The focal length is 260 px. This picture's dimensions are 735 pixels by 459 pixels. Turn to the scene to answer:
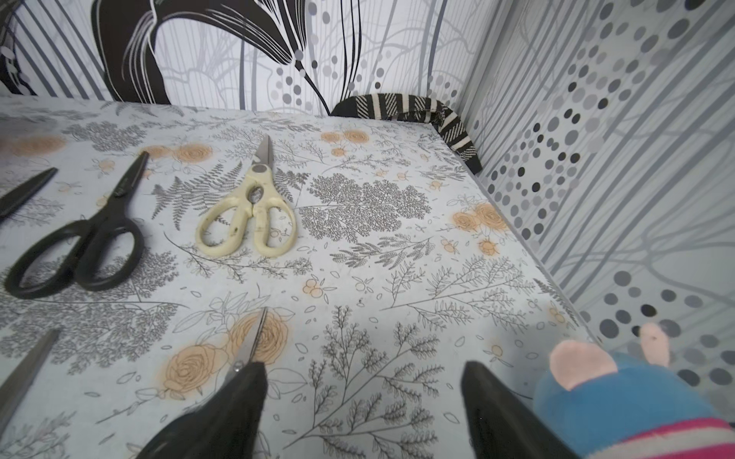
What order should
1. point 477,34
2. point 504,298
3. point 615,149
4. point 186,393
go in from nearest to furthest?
1. point 186,393
2. point 504,298
3. point 615,149
4. point 477,34

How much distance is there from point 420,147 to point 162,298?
0.363m

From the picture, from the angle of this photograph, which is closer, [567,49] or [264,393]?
[264,393]

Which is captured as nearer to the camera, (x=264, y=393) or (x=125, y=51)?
(x=264, y=393)

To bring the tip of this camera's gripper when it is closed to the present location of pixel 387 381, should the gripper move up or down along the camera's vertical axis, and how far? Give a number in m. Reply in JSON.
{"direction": "down", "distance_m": 0.045}

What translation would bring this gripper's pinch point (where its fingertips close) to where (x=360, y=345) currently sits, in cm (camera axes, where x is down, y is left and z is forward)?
(2.8, 0.3, 9.2)

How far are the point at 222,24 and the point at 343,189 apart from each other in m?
0.282

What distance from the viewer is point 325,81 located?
1.389 feet

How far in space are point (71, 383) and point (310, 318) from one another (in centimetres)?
13.8

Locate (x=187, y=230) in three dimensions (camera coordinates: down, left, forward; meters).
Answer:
(0.000, 0.159, 0.231)

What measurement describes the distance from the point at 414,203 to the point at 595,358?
8.01 inches

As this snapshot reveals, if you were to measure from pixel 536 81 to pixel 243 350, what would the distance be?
451 mm

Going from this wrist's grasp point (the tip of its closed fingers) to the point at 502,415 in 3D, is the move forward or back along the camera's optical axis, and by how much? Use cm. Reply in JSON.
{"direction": "back", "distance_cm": 2.5}

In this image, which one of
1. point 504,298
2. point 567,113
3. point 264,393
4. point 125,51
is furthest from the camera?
point 125,51

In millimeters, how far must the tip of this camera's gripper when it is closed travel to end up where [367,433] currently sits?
86

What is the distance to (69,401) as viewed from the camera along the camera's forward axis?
14.2cm

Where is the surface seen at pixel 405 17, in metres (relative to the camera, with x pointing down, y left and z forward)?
(-0.302, -0.063, 0.391)

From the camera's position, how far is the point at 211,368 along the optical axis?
0.537 ft

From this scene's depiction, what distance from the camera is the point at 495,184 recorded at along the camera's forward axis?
0.423m

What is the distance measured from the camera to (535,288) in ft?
0.816

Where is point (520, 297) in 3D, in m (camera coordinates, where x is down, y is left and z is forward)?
(0.059, -0.146, 0.239)

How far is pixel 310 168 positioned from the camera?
1.054 ft

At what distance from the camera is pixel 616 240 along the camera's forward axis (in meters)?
0.265

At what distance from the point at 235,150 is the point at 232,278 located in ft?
0.591

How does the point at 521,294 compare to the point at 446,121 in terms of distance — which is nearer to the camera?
the point at 521,294

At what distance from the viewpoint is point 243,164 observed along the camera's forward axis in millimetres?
306

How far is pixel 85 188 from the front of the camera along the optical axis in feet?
0.802
